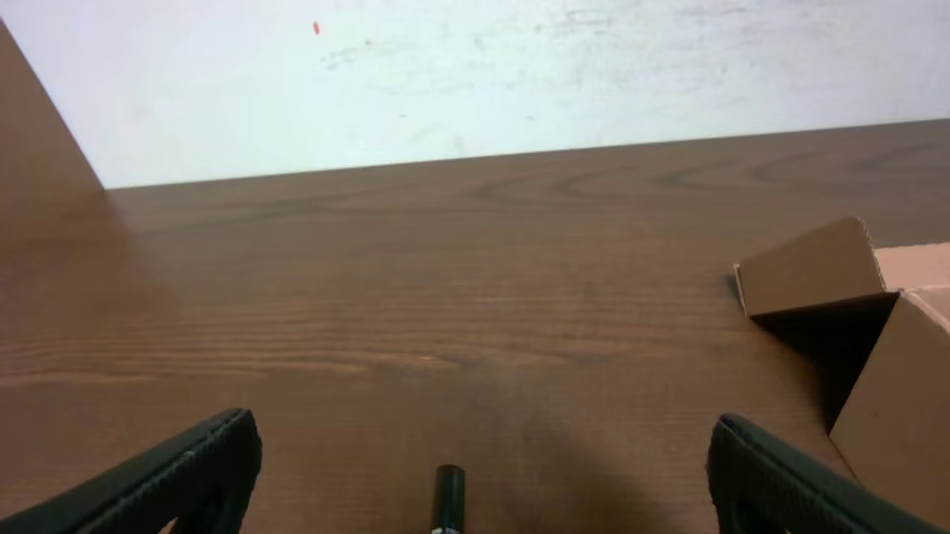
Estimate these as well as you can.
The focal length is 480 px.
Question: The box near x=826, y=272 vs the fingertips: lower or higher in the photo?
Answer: higher

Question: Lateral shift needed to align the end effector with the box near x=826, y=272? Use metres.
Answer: right 0.176 m

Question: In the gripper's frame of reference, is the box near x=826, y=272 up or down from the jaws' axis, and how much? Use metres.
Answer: down 0.036 m

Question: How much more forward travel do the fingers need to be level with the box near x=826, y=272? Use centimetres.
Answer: 14.6 cm

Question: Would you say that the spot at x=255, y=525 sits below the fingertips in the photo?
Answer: yes

